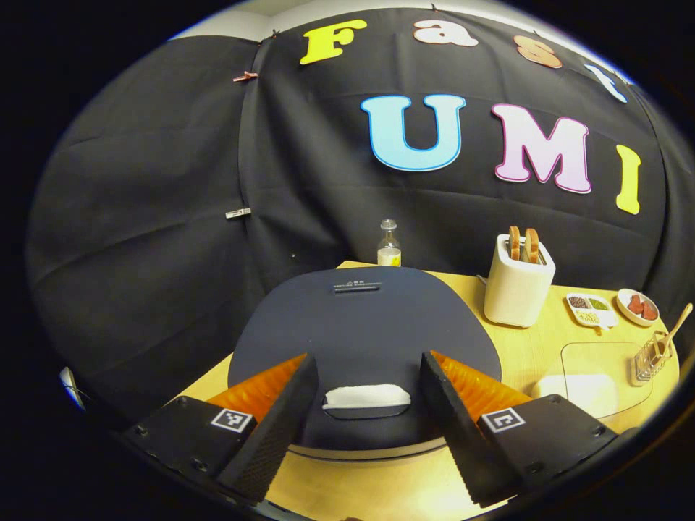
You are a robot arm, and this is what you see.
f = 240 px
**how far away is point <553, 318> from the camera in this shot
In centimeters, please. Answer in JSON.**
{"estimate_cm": 37.1}

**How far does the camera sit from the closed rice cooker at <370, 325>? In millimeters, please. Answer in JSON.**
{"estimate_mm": 192}

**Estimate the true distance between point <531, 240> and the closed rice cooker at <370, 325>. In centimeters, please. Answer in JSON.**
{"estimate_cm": 39.8}

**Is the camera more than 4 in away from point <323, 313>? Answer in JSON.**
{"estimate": true}

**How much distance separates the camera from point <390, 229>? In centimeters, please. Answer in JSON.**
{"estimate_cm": 56.5}

